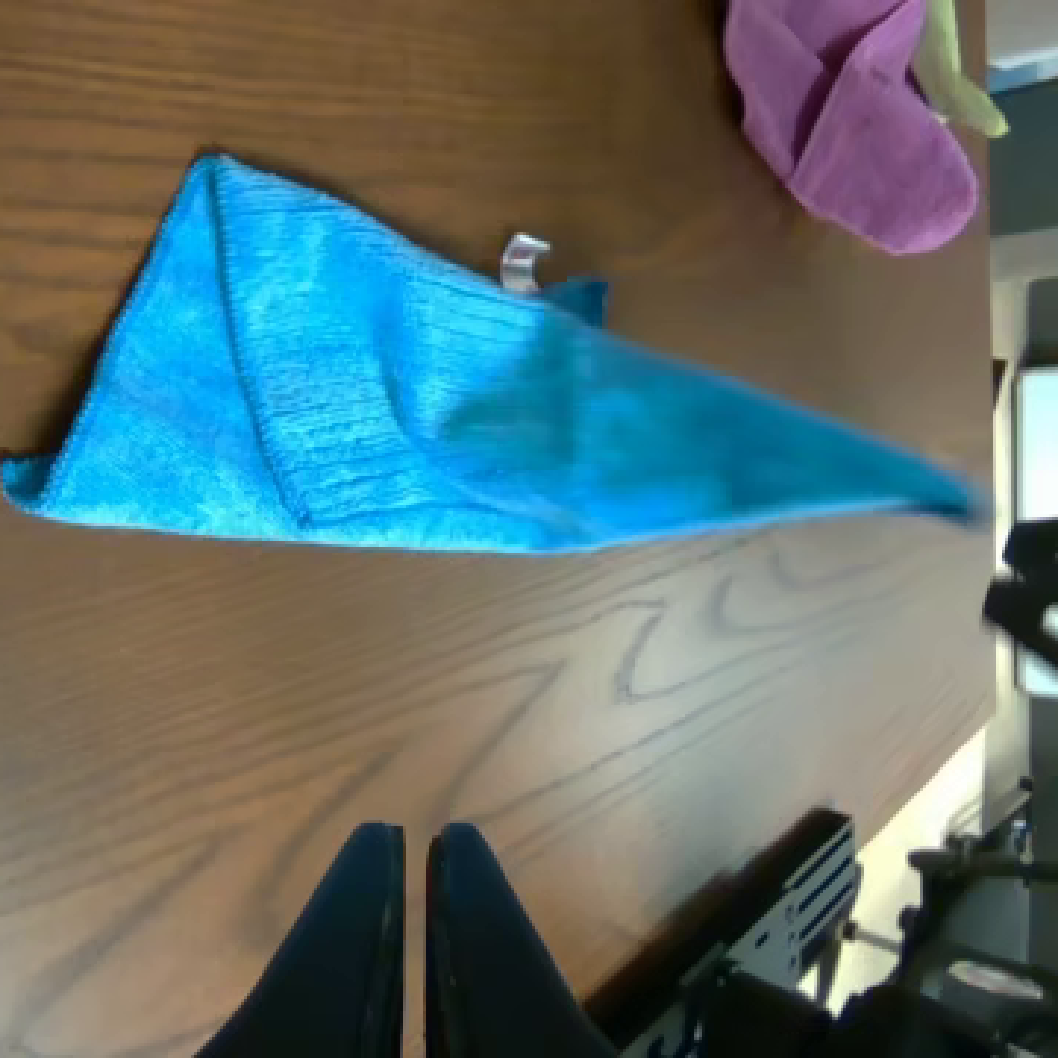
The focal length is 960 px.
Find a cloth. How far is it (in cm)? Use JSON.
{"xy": [844, 130], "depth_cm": 56.9}
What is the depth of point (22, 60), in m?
0.29
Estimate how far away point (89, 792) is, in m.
0.32
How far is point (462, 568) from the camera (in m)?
0.43
